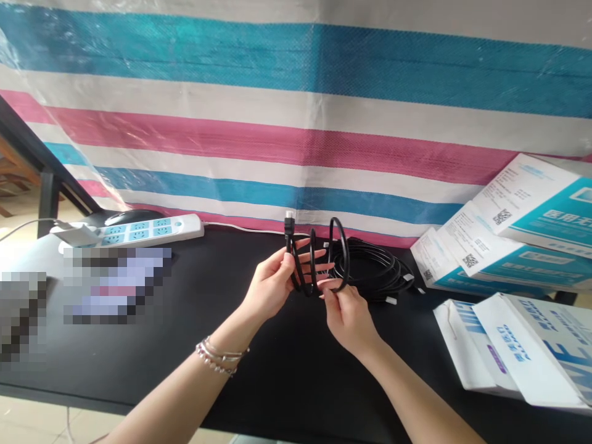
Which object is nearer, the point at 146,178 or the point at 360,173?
the point at 360,173

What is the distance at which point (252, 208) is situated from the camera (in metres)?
0.477

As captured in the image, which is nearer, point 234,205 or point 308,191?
point 308,191

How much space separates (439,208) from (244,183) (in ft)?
1.329

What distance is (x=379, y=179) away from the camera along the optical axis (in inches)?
14.03

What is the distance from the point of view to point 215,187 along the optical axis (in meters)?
0.422

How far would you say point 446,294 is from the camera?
0.371 metres

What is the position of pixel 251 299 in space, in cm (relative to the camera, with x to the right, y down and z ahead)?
(-4.9, 11.3, 21.7)

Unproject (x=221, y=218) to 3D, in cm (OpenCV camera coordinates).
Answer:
(-19.6, -1.2, 52.0)

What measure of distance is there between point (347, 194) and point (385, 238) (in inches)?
7.85

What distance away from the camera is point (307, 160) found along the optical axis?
1.111ft

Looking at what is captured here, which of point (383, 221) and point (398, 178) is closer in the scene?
point (398, 178)

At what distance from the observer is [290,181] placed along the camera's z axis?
1.238 ft

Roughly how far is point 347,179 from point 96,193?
0.780 m

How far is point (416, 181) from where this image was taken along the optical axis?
346 millimetres

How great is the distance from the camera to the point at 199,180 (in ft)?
1.354

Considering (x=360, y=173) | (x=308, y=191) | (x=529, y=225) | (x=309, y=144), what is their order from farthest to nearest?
(x=308, y=191), (x=360, y=173), (x=309, y=144), (x=529, y=225)

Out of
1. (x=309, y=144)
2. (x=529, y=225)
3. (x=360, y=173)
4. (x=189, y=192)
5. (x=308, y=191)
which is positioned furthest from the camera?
(x=189, y=192)

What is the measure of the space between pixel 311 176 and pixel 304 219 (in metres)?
0.140

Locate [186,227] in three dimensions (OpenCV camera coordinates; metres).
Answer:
(-0.253, 0.015, 0.458)

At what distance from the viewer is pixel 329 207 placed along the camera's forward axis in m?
0.424

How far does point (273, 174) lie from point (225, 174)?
9.6 cm

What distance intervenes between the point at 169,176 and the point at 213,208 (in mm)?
125
